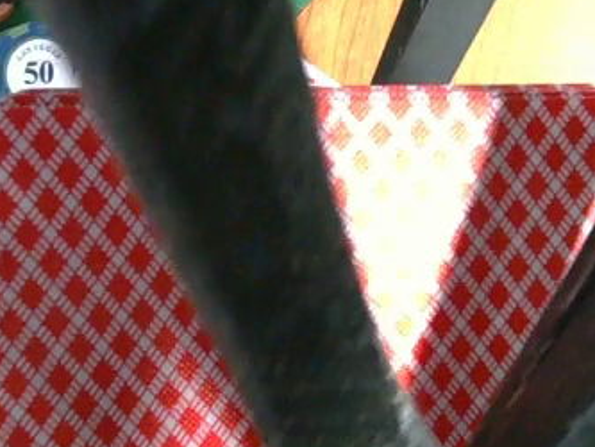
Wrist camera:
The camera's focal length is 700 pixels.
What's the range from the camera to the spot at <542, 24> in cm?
25.9
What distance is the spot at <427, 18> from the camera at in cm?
12.1
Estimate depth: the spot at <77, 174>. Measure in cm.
6.1
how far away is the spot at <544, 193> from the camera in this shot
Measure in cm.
7.2
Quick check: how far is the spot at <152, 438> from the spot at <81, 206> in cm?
2.2
